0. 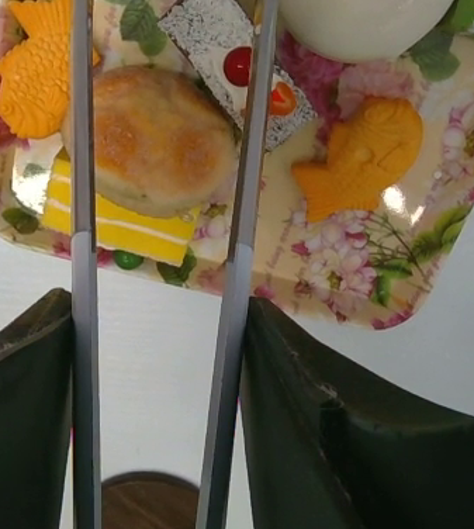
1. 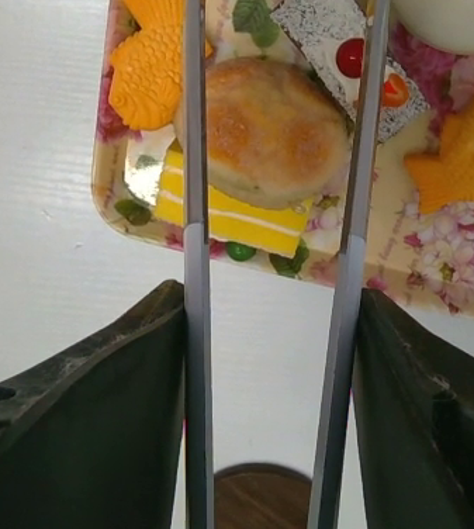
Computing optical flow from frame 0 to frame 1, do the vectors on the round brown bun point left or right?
right
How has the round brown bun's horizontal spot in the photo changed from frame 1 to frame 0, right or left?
left
